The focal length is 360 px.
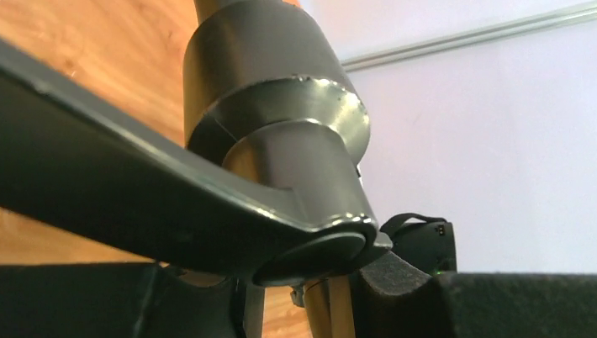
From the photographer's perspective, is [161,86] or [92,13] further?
[161,86]

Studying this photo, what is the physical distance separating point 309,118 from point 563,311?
51mm

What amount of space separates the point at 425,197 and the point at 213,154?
2.858ft

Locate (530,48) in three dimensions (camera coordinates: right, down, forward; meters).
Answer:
(0.569, -0.295, 0.872)

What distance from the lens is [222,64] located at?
0.249ft

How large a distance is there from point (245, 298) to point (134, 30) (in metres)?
0.32

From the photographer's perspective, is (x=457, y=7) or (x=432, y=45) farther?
(x=432, y=45)

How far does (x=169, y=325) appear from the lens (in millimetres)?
46

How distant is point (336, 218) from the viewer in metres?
0.06

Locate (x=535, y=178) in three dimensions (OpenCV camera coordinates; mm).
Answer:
(527, 22, 799)

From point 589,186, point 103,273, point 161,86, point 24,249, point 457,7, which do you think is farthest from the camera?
point 457,7

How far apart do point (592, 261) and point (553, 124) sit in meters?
0.30

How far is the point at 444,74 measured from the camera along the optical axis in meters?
0.94

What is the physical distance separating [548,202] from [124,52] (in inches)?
33.58

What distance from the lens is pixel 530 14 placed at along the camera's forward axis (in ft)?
2.86

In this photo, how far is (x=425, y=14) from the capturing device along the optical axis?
0.86 m

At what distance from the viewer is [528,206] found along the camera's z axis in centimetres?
79.0

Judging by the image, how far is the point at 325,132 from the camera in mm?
73

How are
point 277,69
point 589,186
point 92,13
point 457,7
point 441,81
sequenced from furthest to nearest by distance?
1. point 441,81
2. point 457,7
3. point 589,186
4. point 92,13
5. point 277,69

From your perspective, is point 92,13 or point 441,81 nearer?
point 92,13

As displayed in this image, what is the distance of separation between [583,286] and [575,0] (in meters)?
1.09

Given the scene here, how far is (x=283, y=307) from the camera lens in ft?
1.76

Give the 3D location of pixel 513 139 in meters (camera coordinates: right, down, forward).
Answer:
(0.500, -0.068, 0.836)
